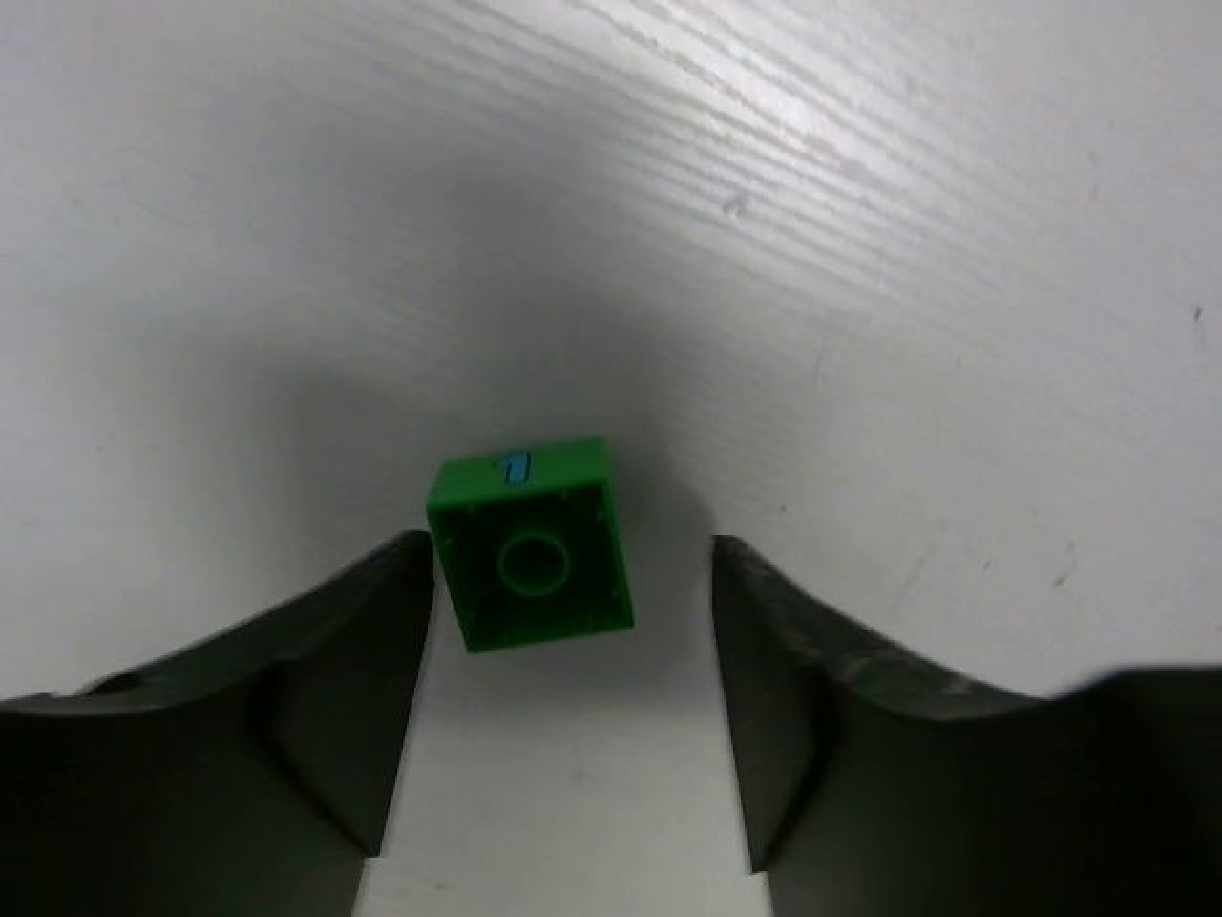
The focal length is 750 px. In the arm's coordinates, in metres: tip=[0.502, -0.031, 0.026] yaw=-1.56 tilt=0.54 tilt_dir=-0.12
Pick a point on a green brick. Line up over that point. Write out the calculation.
Green brick: at (531, 545)
Going straight down, the gripper lands at: (569, 550)
Offset right in the image ~ -0.008 m
Offset up in the image ~ 0.005 m
Image right, in the arm's axes = (cos(yaw), sin(yaw)) = (cos(-1.56), sin(-1.56)) = (0.011, -1.000)
Image up, in the arm's axes = (-sin(yaw), cos(yaw)) = (1.000, 0.011)
Move = offset right * image right + offset up * image up = -0.008 * (0.011, -1.000) + 0.005 * (1.000, 0.011) = (0.005, 0.008) m
Goal = tip + move = (0.502, -0.031) + (0.005, 0.008) = (0.507, -0.023) m
Length of the move = sqrt(0.005**2 + 0.008**2) = 0.009 m
Lined up before moving (within 0.02 m)? 0.009 < 0.02, so yes
